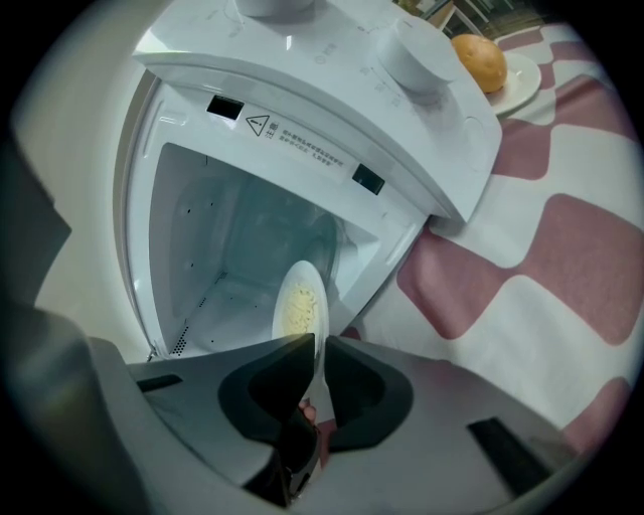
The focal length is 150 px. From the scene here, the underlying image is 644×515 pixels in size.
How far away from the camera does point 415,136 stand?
0.058 m

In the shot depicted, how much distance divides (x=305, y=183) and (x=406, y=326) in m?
0.137

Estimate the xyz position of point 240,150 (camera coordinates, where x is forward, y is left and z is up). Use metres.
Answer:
(0.075, 0.049, 0.065)

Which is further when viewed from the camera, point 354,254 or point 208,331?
point 208,331

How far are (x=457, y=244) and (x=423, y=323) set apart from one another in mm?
69

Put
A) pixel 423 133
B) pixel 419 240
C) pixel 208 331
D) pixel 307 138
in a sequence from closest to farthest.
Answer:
pixel 423 133, pixel 307 138, pixel 419 240, pixel 208 331

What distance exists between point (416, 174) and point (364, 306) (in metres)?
0.139

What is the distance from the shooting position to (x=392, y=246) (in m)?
0.127

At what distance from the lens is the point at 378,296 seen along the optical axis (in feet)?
0.510

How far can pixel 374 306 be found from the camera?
0.155 meters

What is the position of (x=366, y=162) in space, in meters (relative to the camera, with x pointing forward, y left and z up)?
(0.086, -0.029, 0.061)

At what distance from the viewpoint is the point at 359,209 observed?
10.6cm

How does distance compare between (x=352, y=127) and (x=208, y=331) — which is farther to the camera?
(x=208, y=331)

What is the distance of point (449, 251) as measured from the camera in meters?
0.102

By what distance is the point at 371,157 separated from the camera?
80 mm

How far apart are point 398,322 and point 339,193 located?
0.391 feet

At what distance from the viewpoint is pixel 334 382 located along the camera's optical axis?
8.5 cm
